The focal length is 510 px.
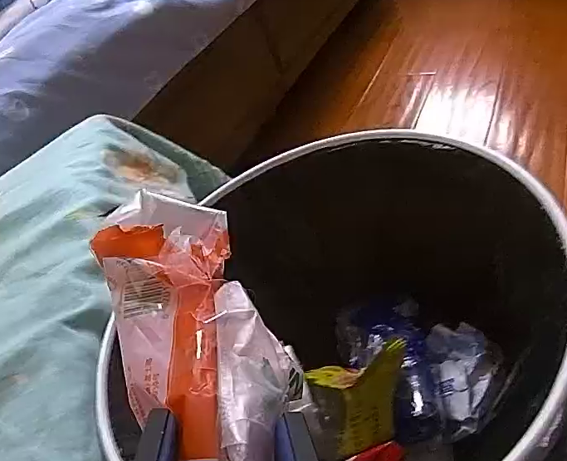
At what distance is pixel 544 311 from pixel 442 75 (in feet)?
3.306

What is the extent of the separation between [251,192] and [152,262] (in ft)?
0.419

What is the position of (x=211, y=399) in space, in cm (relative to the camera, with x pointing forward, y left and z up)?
(10.9, 1.6, -3.8)

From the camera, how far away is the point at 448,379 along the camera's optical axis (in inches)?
9.68

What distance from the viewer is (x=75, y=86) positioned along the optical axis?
68.5 centimetres

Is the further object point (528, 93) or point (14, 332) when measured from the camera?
point (528, 93)

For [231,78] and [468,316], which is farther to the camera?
[231,78]

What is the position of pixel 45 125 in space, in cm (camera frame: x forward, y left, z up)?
(64.8, 32.5, 15.5)

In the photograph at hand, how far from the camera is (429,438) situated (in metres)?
0.226

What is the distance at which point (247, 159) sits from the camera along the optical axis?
1.073 metres

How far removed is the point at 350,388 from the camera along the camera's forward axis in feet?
0.697

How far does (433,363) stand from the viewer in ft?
0.824

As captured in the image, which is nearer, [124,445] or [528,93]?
[124,445]

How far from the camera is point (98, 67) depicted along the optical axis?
71.3 cm

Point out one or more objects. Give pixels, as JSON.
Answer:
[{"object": "crinkled orange-and-clear plastic bag", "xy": [202, 355]}]

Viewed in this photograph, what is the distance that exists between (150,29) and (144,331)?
2.535ft

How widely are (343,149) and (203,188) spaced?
0.705ft

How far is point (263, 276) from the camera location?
0.270m
